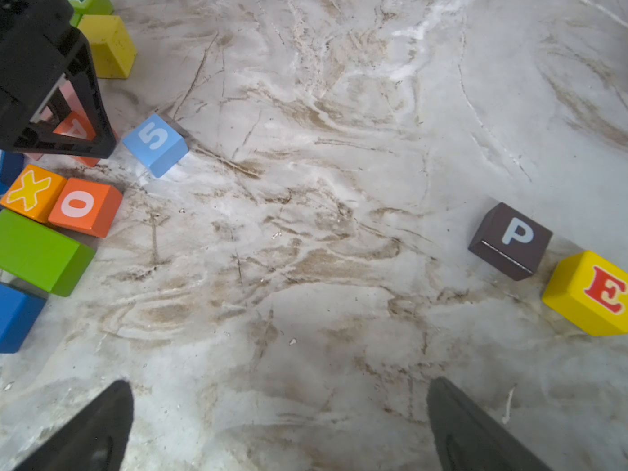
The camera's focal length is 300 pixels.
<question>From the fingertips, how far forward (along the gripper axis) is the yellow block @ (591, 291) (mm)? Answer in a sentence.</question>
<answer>The gripper's remaining advance to be level with the yellow block @ (591, 291) is 60 mm.</answer>
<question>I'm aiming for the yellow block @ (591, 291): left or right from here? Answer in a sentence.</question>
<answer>To reach the yellow block @ (591, 291), the hand has to go right.</answer>
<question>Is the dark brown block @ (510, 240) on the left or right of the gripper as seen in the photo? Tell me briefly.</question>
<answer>The dark brown block @ (510, 240) lies to the gripper's right.</answer>
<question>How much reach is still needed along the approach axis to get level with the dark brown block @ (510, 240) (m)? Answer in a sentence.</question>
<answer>Counting only the direction the gripper points, the dark brown block @ (510, 240) is ahead of the jaw tips by 0.084 m.</answer>
